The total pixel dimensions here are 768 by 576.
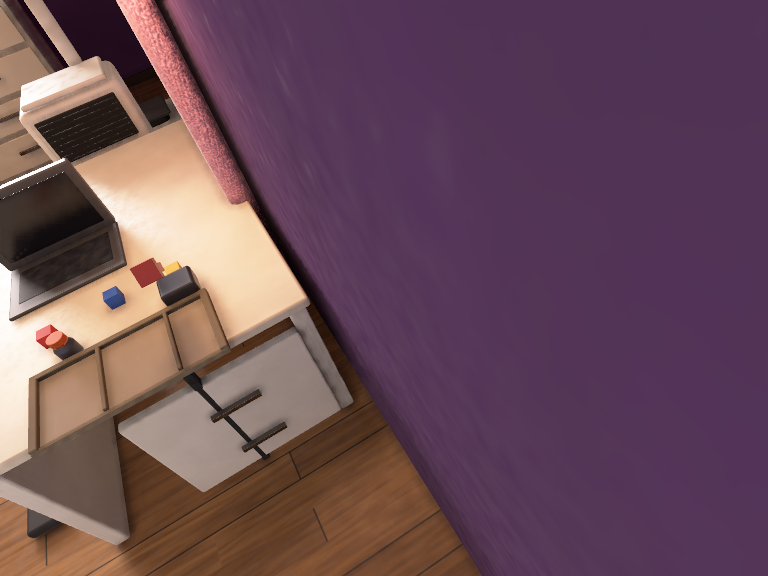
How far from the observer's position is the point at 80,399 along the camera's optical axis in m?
1.41

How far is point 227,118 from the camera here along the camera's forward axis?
4.867ft

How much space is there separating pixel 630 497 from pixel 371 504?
5.365 feet

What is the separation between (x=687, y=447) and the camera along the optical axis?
210mm

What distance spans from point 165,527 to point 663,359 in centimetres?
212.7

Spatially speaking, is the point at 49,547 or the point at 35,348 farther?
the point at 49,547

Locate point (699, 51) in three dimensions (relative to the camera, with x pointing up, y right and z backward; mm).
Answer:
(60, 80, -122)

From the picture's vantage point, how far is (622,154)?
161mm

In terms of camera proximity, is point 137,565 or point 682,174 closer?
point 682,174

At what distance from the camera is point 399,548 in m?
1.65

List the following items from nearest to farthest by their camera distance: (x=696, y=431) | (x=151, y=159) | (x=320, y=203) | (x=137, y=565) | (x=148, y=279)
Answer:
1. (x=696, y=431)
2. (x=320, y=203)
3. (x=148, y=279)
4. (x=137, y=565)
5. (x=151, y=159)

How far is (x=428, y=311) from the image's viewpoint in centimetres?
48.8

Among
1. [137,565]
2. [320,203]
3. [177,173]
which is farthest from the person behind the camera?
[177,173]

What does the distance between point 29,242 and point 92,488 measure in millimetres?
976

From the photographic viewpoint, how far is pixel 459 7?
0.652ft

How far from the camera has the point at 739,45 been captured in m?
0.11

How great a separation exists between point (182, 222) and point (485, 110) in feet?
6.29

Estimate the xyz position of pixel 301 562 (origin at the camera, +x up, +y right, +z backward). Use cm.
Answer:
(-96.2, -28.9, -168.4)

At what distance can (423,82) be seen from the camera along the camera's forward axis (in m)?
0.26

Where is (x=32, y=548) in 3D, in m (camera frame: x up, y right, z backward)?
(-1.040, -1.403, -1.919)

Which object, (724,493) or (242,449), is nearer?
(724,493)

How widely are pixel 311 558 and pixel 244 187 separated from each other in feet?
4.59

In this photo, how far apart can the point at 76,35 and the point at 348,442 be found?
16.137 ft
